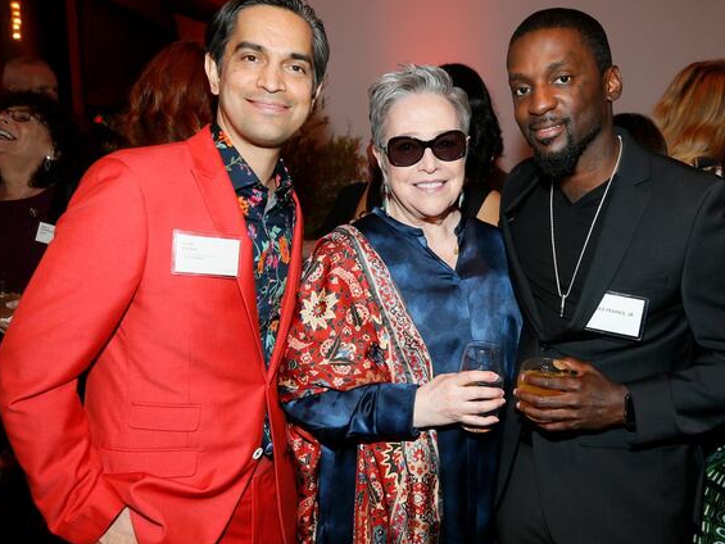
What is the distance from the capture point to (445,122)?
6.10ft

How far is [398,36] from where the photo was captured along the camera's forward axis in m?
5.77

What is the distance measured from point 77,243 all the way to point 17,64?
380cm

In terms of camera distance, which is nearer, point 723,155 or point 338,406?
point 338,406

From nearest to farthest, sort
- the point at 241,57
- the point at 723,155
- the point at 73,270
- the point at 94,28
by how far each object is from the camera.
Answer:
the point at 73,270 → the point at 241,57 → the point at 723,155 → the point at 94,28

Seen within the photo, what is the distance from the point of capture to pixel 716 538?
66.5 inches

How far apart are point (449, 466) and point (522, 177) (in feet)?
2.85

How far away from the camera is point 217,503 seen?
155cm

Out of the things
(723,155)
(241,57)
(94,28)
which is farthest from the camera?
(94,28)

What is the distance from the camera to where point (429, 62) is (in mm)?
5801

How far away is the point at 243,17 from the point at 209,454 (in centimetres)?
103

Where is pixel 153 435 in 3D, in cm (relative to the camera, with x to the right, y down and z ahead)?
(-44, 35, 149)

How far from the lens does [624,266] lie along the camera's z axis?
1.61 m

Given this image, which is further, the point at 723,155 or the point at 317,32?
the point at 723,155

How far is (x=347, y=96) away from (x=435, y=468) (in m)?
4.46

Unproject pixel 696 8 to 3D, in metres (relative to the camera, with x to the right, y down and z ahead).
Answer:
(2.76, -2.18, 5.57)

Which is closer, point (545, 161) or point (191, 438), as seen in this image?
point (191, 438)

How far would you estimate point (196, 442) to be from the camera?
152 centimetres

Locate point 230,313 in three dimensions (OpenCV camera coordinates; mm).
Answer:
(-293, 94, 1559)

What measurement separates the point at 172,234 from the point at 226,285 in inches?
6.2

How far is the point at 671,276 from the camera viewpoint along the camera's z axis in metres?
1.56

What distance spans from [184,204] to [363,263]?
0.50 meters

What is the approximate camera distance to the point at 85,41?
32.6ft
